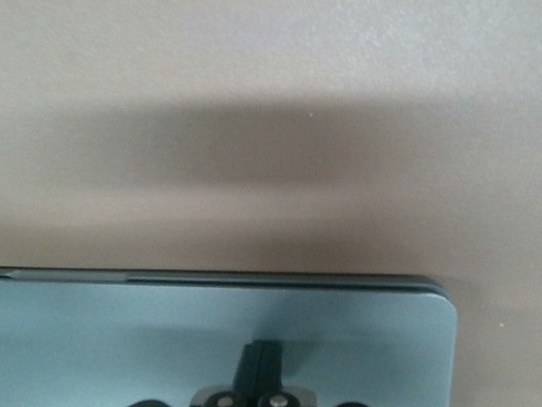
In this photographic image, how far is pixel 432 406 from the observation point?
0.16 m

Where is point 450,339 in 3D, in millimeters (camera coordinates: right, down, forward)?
(66, 50, 148)

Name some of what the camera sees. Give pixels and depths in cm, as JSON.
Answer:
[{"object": "laptop", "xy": [160, 357], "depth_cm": 17.4}]

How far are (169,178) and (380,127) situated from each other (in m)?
0.08

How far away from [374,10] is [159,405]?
0.448 feet

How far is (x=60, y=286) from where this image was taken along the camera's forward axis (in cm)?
17.1

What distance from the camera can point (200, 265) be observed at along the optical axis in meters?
0.17

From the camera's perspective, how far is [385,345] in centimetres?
15.4

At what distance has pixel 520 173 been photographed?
141 millimetres

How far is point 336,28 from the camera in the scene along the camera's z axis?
14.1 cm

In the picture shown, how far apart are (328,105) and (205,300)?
0.282 ft

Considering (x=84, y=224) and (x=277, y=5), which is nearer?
(x=277, y=5)

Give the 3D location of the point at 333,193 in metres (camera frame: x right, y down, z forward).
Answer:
(0.023, -0.004, 0.154)

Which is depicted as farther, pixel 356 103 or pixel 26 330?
pixel 26 330

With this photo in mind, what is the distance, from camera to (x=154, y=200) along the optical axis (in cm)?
16.7

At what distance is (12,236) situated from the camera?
18.1cm

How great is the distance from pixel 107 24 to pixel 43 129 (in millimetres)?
48
